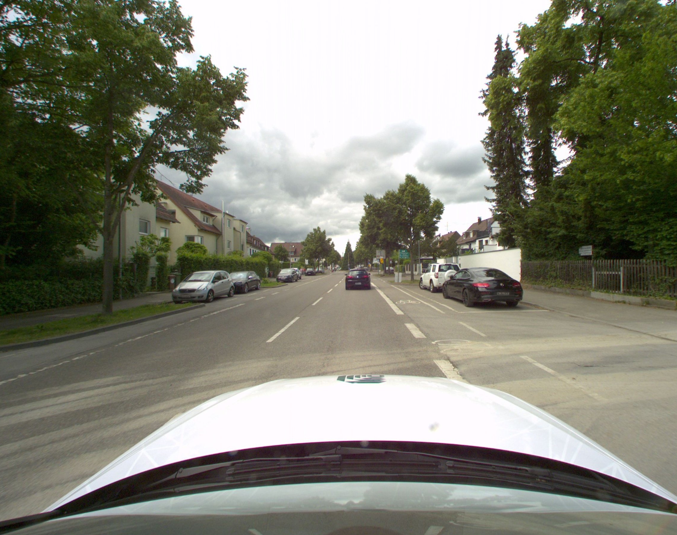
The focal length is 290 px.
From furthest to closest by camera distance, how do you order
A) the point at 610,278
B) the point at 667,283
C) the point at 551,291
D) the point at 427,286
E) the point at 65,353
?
the point at 427,286 > the point at 551,291 > the point at 610,278 > the point at 667,283 > the point at 65,353

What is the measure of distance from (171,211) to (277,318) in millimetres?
29395

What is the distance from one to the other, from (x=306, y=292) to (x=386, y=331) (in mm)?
12028

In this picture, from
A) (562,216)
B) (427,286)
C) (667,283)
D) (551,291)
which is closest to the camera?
(667,283)

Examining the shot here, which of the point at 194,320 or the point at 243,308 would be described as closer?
the point at 194,320

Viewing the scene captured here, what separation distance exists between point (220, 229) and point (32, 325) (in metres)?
29.1

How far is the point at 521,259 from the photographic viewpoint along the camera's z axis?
51.1ft

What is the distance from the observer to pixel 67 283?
12517mm

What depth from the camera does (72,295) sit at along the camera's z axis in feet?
41.8

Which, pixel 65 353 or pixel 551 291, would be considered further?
pixel 551 291

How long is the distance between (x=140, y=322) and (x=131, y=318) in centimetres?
27

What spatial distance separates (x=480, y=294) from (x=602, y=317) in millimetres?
3140

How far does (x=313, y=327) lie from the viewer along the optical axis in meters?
7.41

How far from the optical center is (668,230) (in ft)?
24.4

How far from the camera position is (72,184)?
29.7ft

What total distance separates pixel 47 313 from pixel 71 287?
175 centimetres

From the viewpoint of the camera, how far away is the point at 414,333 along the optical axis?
644 centimetres

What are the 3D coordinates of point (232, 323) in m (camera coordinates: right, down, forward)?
(-3.01, 1.58, 8.58)

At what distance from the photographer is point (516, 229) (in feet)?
49.2

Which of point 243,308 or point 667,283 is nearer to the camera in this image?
point 667,283

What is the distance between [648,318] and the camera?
264 inches

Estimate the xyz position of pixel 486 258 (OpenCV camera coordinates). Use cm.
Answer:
(1134, -69, 2134)

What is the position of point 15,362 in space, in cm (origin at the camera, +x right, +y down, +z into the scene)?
(-563, 165, 548)
